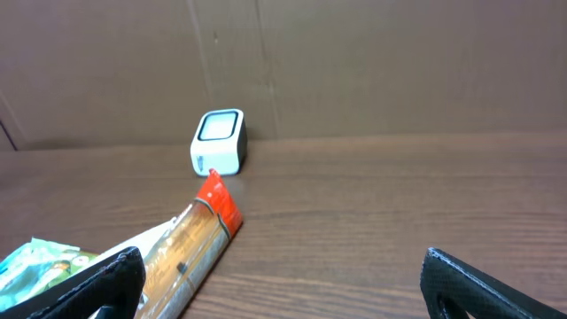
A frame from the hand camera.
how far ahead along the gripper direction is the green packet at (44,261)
186 millimeters

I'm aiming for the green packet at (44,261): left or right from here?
left

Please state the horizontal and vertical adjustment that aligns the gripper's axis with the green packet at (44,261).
left by 285 millimeters and down by 184 millimeters

